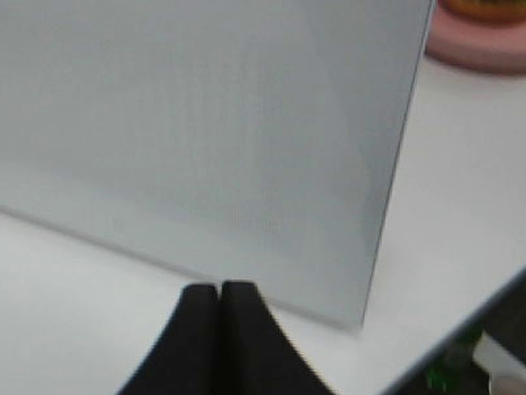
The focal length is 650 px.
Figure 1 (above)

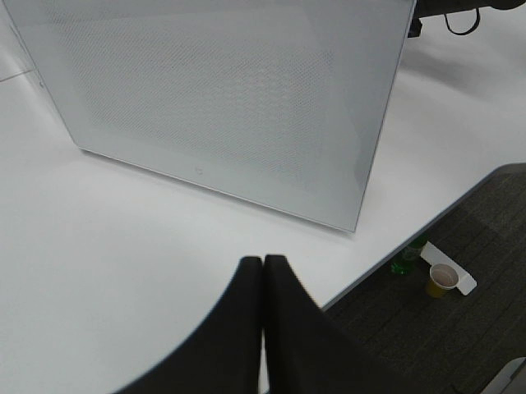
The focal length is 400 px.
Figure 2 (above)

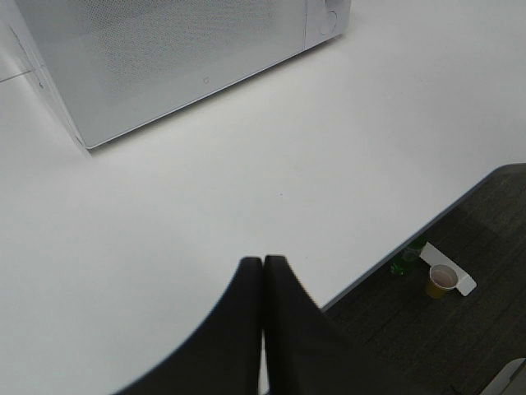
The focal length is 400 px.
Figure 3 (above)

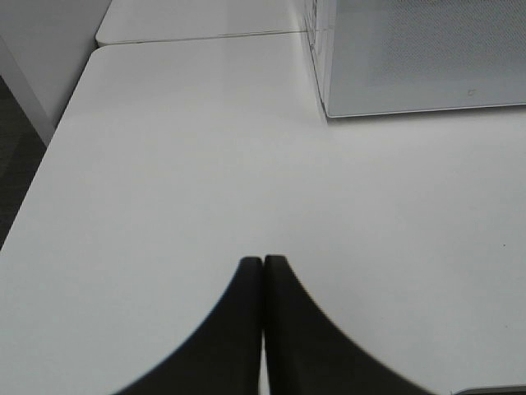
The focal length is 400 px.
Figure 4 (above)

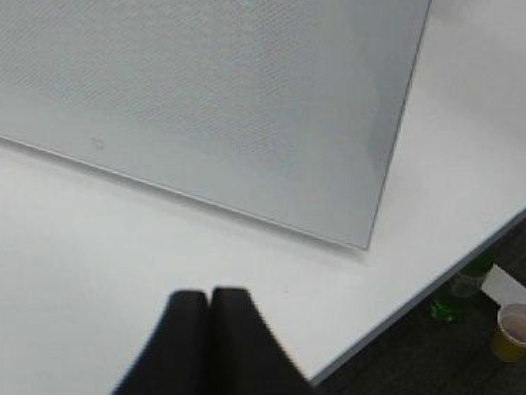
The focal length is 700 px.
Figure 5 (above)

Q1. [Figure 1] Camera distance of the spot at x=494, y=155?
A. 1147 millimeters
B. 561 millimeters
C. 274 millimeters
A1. B

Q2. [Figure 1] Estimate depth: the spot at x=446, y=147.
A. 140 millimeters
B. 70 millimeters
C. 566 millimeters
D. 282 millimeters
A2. C

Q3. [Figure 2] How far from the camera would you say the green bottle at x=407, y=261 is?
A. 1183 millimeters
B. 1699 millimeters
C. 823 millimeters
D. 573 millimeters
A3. A

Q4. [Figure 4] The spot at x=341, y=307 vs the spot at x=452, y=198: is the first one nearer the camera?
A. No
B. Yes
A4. B

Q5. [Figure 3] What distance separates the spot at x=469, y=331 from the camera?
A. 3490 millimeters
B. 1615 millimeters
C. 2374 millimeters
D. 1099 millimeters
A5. D

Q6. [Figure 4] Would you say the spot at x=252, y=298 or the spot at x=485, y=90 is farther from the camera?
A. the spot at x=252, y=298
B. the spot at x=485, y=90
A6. B

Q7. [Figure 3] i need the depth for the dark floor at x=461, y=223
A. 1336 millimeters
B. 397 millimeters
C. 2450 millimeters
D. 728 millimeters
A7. A

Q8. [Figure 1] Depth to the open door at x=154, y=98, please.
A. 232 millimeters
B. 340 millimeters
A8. B

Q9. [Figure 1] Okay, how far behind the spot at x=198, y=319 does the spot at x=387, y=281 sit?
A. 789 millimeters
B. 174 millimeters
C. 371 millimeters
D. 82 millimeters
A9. C

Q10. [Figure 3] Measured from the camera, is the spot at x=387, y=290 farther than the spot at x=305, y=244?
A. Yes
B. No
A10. A

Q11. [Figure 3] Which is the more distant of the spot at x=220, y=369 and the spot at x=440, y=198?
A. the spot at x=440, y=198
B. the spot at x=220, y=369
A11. A

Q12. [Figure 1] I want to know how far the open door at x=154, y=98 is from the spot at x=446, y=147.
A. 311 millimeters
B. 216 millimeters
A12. A

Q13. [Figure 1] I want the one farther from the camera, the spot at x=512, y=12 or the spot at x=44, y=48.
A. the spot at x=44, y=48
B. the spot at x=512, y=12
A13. B

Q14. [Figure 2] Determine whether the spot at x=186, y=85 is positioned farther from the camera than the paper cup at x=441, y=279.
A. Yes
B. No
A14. B

